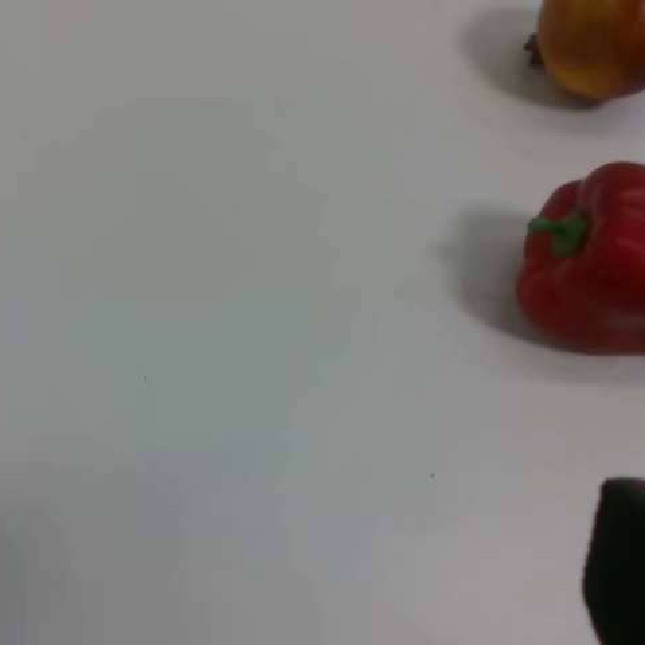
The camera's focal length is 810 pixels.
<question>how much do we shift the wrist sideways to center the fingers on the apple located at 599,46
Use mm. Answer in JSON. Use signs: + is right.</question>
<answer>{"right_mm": 164}</answer>
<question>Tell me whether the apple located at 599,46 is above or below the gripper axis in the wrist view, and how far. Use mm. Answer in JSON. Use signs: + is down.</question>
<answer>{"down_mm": -47}</answer>
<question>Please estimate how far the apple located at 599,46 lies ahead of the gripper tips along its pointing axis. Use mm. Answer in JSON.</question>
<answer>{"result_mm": 285}</answer>
